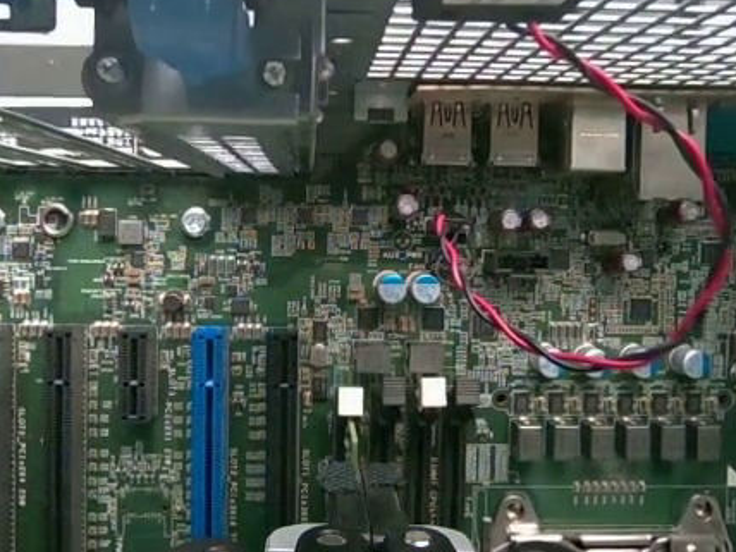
The nearer to the camera, of pixel (x=578, y=420) and pixel (x=294, y=159), is pixel (x=294, y=159).
From the viewpoint, pixel (x=33, y=468) is farther than pixel (x=723, y=73) by approximately 4.5 cm.
Seen from the camera, pixel (x=429, y=425) lies at a depth of 19.7 cm.
From the lens, pixel (x=79, y=288) is about 18.9 cm away.
The camera sees pixel (x=308, y=391) at a depth of 19.7 cm.
In the real scene, pixel (x=79, y=288) and pixel (x=33, y=468) are separated by 5.4 cm, point to point.
The straight-line distance between pixel (x=294, y=159) and pixel (x=429, y=425) is 9.3 cm.
